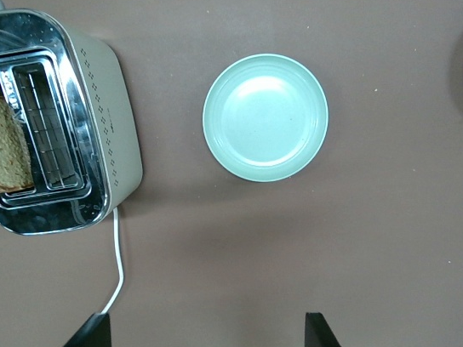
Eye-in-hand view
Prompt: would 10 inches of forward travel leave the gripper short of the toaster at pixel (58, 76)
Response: no

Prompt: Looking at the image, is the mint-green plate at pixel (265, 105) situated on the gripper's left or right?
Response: Right, judging by the image.

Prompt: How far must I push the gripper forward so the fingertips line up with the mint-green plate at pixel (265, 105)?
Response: Around 38.6 centimeters forward.

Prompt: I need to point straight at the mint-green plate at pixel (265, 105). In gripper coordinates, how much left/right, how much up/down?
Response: It's 6.8 centimeters right and 17.3 centimeters up in the gripper's frame.

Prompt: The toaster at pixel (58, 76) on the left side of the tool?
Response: yes

